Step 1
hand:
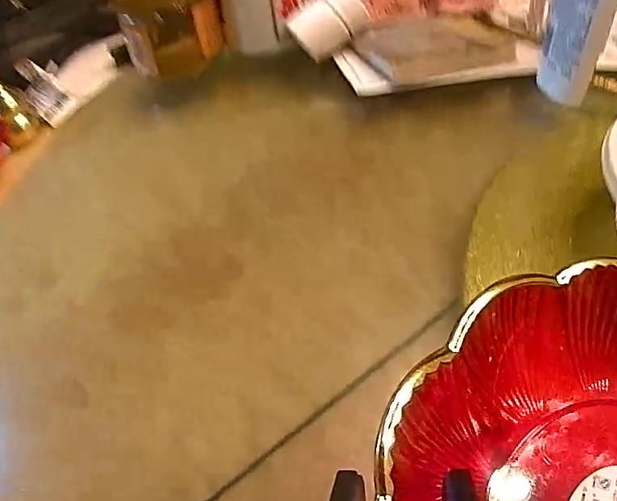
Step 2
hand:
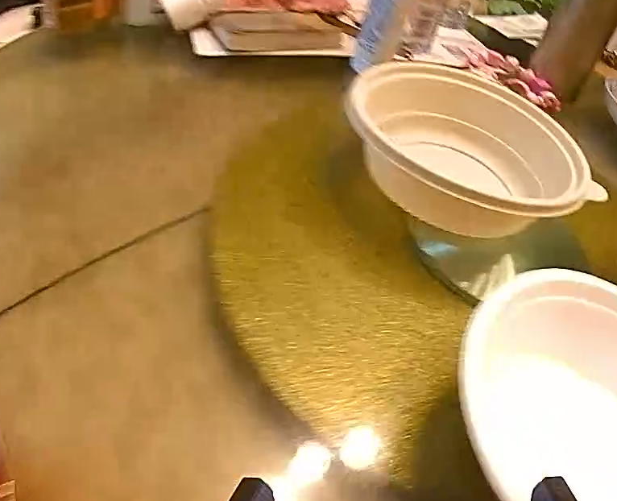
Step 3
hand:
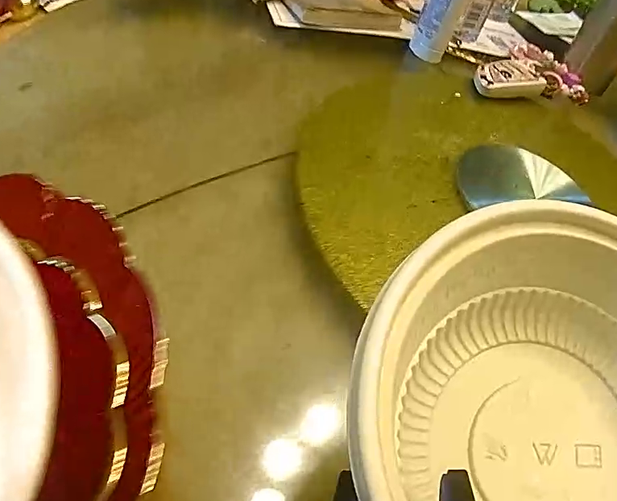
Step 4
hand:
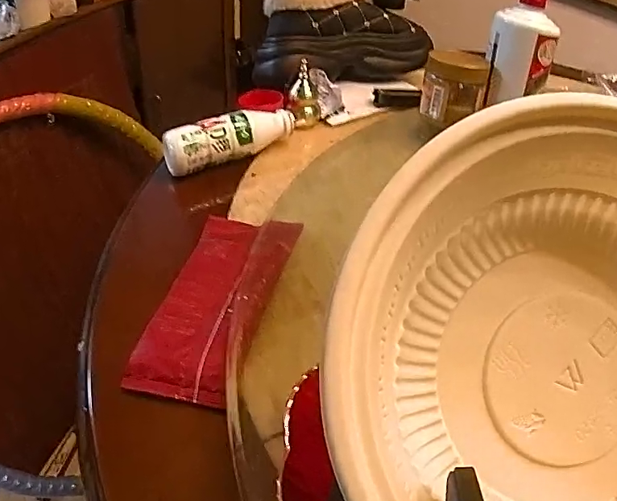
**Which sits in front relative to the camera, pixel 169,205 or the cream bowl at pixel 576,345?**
The cream bowl at pixel 576,345.

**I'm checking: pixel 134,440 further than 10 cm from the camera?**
Yes.

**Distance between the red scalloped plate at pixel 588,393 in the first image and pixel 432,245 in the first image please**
13.8 cm.

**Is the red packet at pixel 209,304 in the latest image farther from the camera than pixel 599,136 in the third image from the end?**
No.

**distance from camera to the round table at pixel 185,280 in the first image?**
26.9 cm.

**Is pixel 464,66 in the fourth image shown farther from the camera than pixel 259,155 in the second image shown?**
Yes.

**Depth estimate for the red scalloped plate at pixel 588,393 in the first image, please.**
13.2 cm.

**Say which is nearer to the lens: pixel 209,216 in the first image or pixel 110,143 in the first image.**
Pixel 209,216 in the first image.

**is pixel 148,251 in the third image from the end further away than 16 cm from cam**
Yes.

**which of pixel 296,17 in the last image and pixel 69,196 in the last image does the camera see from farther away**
Pixel 69,196 in the last image.

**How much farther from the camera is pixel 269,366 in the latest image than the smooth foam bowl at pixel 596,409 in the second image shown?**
13.5 cm.

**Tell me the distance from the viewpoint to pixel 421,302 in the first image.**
24.1 cm.

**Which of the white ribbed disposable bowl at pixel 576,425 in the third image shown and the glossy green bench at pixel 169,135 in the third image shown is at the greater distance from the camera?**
The glossy green bench.

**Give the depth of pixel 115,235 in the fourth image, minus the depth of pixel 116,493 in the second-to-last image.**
31.9 cm.

